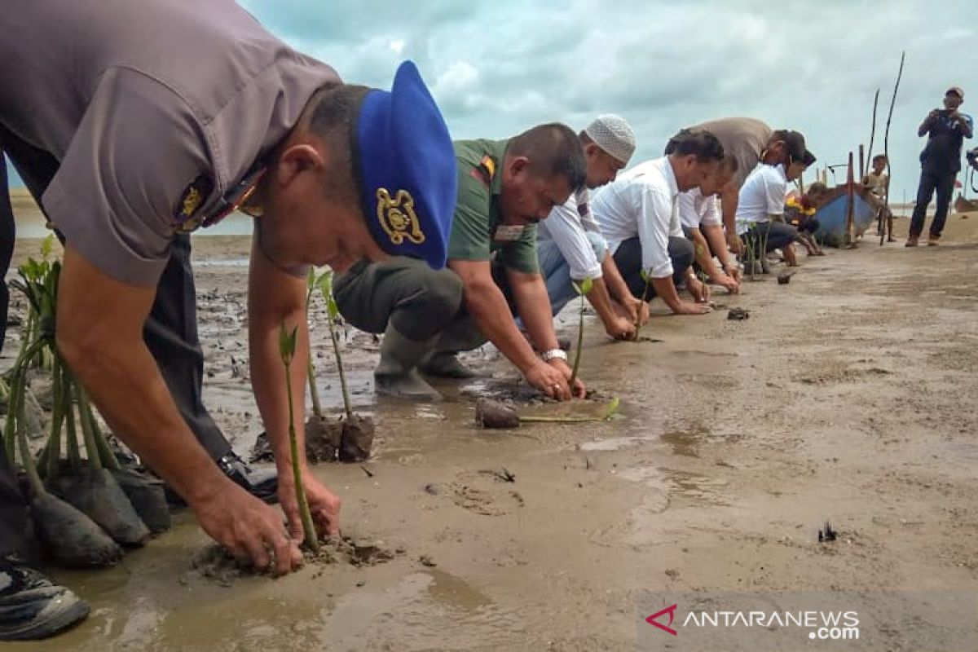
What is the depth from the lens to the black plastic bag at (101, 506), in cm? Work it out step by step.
Opposite edges: (59, 478), (142, 544)
Actual size across the view ≈ 24.1 cm
Size in pixels = √((142 − 59)² + (544 − 478)²) = 106 px
Focal length ≈ 920 px
Distance from the camera = focal length × actual size / size in pixels = 920 × 24.1 / 106 = 209.2 cm
